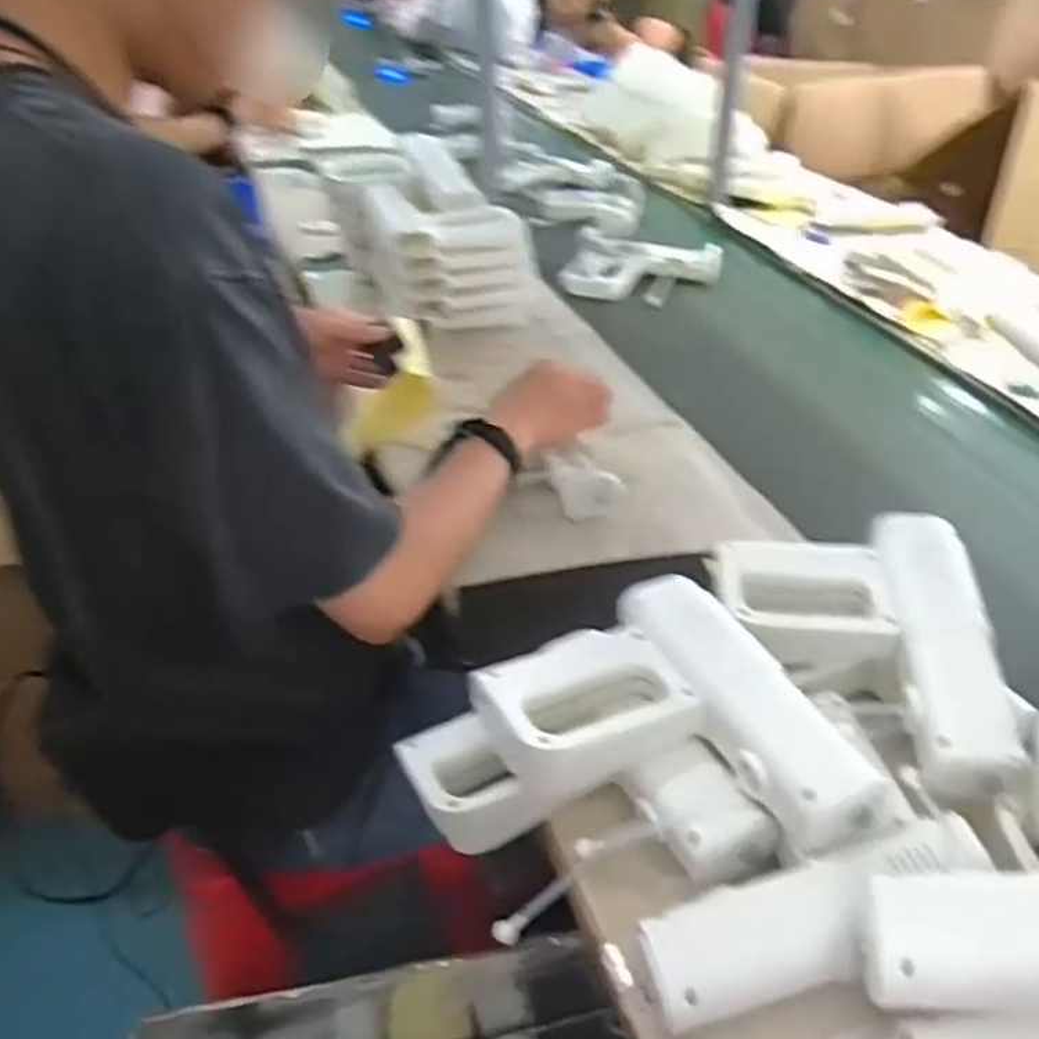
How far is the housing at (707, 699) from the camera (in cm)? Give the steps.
Opposite edges: (621, 597), (851, 838)
Real span ~ 21.1 cm
Apparent span = sqrt((851 - 621)**2 + (838 - 597)**2) = 333 px
Focal length ~ 910 px
Distance from the camera = focal length * real span / apparent span = 910 * 21.1 / 333 = 57.7 cm
